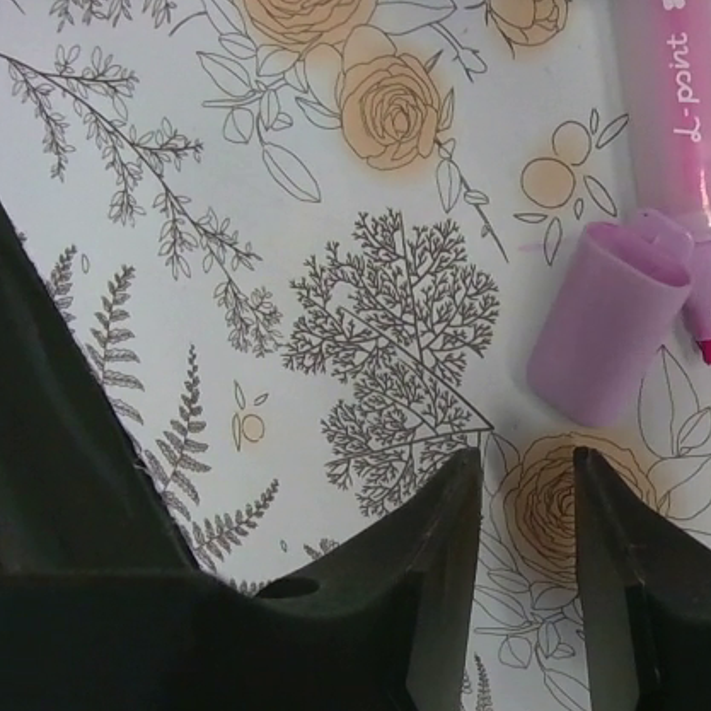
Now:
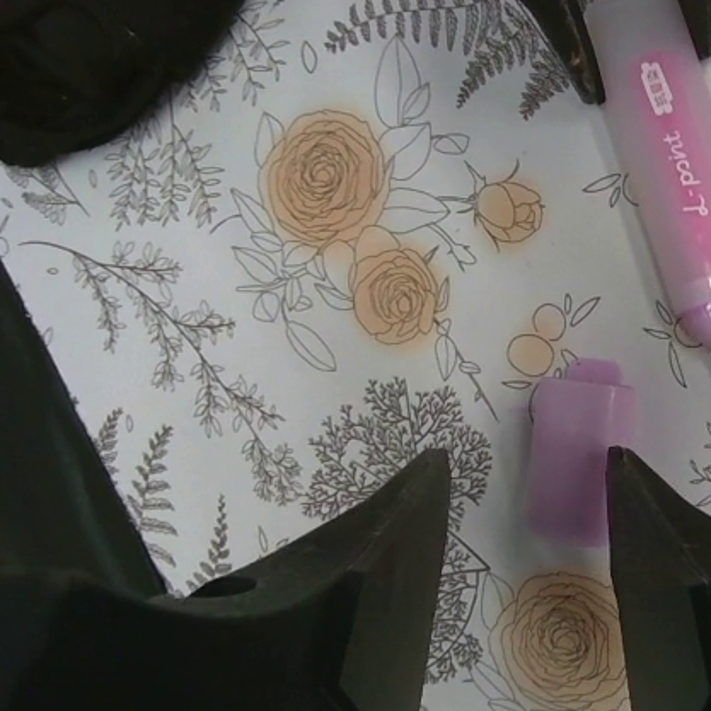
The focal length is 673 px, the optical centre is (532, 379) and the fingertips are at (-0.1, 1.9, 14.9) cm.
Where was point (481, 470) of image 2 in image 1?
[486, 317]
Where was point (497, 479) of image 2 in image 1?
[504, 329]
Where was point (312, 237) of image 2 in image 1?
[292, 40]
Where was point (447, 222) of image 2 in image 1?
[453, 20]
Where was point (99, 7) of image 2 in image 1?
out of view
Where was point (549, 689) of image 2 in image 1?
[556, 559]
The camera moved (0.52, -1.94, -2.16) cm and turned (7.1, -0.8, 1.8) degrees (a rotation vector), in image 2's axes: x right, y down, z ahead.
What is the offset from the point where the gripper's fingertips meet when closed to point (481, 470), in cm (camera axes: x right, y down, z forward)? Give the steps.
Match in image 1: (486, 317)
Lens distortion: small
With the camera's turn undone = (486, 317) rotated by (-7.1, 0.8, -1.8) degrees = (495, 402)
Disparity in y = 402 - 470 = -68 px
Pixels from centre = 402 - 379 = 23 px
Depth = (focal length * move down - pixels from centre * move ahead) / disparity = (673 * (-1.94) - 23 * (-2.16)) / (-68) = (-1305.62 - (-49.68)) / (-68) = -1255.94 / (-68) = 18.5 cm
Right of the camera = (x - centre x) * depth / focal length = (481 - 532) * 18.5 / 673 = -1.4 cm
Down from the camera = (y - centre y) * depth / focal length = (470 - 379) * 18.5 / 673 = 2.5 cm
From the fingertips = (right, down, depth) - fingertips = (-1.4, 2.5, 18.5) - (-0.1, 1.9, 14.9) = (-1.3, 0.6, 3.6) cm
Between the fingers? no
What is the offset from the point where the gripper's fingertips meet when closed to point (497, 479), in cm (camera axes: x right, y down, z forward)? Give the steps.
Match in image 1: (504, 329)
Lens distortion: small
With the camera's turn undone = (504, 329) rotated by (-7.1, 0.8, -1.8) degrees = (513, 413)
Disparity in y = 413 - 479 = -66 px
Pixels from centre = 413 - 379 = 34 px
Depth = (focal length * move down - pixels from centre * move ahead) / disparity = (673 * (-1.94) - 34 * (-2.16)) / (-66) = (-1305.62 - (-73.44)) / (-66) = -1232.18 / (-66) = 18.7 cm
Right of the camera = (x - centre x) * depth / focal length = (497 - 532) * 18.7 / 673 = -1.0 cm
Down from the camera = (y - centre y) * depth / focal length = (479 - 379) * 18.7 / 673 = 2.8 cm
From the fingertips = (right, down, depth) - fingertips = (-1.0, 2.8, 18.7) - (-0.1, 1.9, 14.9) = (-0.9, 0.9, 3.8) cm
Between the fingers? no
